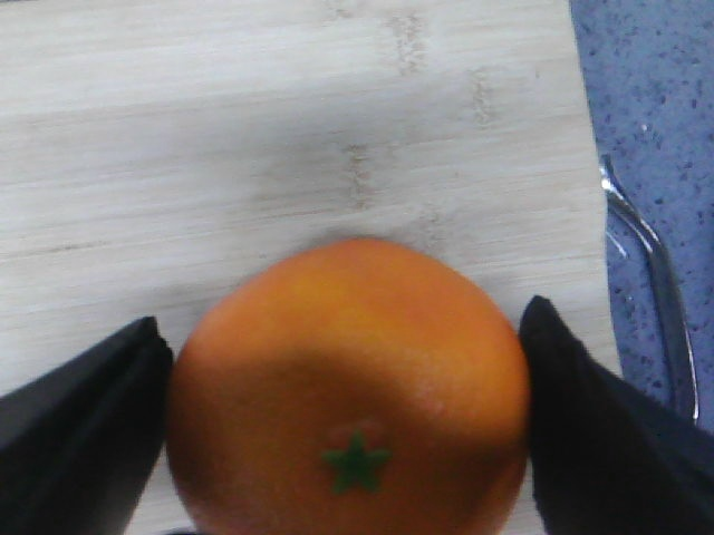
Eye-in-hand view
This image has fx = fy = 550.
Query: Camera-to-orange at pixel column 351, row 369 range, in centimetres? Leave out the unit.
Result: 9.0
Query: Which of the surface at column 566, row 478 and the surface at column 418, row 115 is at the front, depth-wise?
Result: surface at column 566, row 478
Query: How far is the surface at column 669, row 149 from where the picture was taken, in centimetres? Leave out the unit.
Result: 17.8
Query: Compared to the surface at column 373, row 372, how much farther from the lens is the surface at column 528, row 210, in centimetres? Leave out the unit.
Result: 6.7
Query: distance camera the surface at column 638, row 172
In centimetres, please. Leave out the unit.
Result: 17.7
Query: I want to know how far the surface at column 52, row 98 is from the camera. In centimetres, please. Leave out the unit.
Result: 15.2
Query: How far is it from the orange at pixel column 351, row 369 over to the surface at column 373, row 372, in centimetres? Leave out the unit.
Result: 0.4
